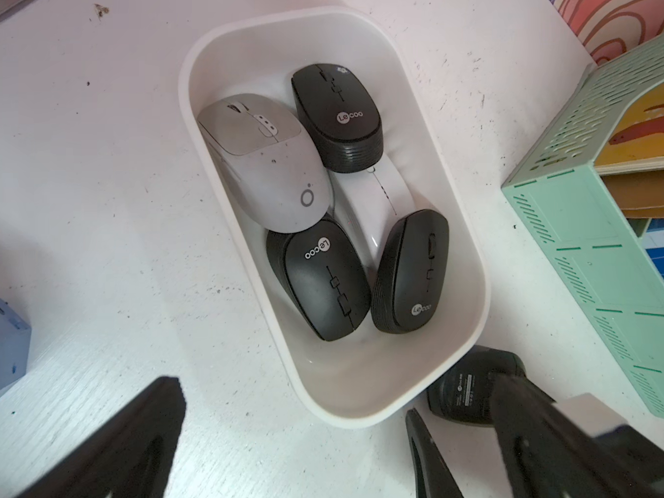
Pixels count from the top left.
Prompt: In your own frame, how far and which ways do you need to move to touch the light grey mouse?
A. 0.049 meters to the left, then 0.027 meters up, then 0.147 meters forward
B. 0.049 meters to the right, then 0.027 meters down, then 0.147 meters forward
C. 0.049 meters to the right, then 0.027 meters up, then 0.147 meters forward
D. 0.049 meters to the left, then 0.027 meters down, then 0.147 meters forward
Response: A. 0.049 meters to the left, then 0.027 meters up, then 0.147 meters forward

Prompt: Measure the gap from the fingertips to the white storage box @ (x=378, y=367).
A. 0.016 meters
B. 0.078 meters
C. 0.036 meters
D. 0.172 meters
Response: D. 0.172 meters

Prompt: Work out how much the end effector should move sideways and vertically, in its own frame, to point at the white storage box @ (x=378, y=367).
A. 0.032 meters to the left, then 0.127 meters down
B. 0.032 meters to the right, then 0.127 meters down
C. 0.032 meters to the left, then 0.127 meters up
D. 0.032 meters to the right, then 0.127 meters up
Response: B. 0.032 meters to the right, then 0.127 meters down

